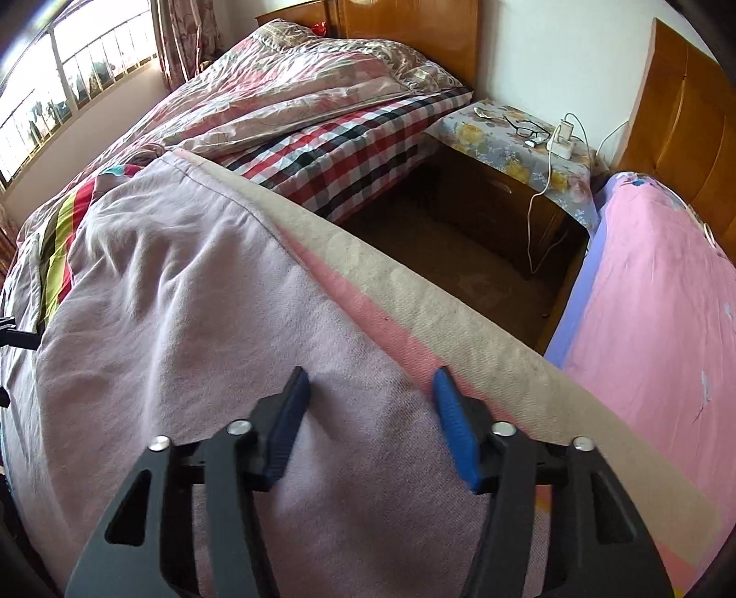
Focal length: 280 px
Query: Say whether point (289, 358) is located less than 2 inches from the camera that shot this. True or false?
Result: false
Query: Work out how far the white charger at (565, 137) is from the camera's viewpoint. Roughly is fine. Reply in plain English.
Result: From the lens, the white charger at (565, 137) is about 23 inches away.
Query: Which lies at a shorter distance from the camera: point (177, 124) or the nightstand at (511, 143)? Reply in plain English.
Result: In the comparison between point (177, 124) and the nightstand at (511, 143), the closer to the camera is the nightstand at (511, 143).
